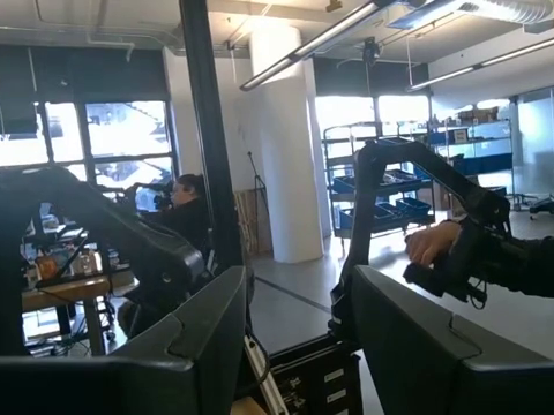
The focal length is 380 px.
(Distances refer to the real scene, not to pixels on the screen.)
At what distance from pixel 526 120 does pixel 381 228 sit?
2516 millimetres

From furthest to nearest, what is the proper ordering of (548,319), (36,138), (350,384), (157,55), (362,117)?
(362,117), (157,55), (36,138), (548,319), (350,384)

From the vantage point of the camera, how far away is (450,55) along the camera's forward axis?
5.598m

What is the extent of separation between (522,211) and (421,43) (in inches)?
106.43

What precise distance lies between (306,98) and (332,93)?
32.58 inches

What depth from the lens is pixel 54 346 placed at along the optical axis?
2.611m

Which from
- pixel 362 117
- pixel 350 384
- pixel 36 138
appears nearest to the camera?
pixel 350 384

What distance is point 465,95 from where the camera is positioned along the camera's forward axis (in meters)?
5.515

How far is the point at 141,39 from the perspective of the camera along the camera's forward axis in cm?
441.8

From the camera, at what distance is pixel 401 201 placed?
5.144 meters

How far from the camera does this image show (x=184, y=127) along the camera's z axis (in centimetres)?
475.4

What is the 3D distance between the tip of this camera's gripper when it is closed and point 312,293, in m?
3.610

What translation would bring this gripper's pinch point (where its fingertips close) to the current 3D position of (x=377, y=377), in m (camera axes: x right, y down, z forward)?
(0.015, 0.020, -0.022)

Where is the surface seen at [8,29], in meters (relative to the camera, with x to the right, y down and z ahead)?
(-2.787, -1.853, 3.815)

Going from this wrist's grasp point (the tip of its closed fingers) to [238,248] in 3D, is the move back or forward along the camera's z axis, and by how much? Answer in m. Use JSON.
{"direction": "forward", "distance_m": 0.519}

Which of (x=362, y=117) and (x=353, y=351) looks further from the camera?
(x=362, y=117)

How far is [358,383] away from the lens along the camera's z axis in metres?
0.738

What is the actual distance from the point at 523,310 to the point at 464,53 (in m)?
4.124

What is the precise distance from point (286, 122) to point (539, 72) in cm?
339.9

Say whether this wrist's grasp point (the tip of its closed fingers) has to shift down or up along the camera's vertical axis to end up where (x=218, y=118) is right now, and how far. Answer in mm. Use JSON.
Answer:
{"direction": "up", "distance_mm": 166}

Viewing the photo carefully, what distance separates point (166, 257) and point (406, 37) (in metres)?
5.469

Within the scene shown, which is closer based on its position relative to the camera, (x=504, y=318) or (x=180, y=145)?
(x=504, y=318)

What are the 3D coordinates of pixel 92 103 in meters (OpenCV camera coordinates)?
(-2.168, -1.231, 4.356)

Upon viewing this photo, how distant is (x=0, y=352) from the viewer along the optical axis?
18.45 inches

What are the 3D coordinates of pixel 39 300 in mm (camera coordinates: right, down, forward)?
(-949, 371, 1465)

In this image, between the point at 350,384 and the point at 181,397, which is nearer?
the point at 181,397

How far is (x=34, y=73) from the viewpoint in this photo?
4078mm
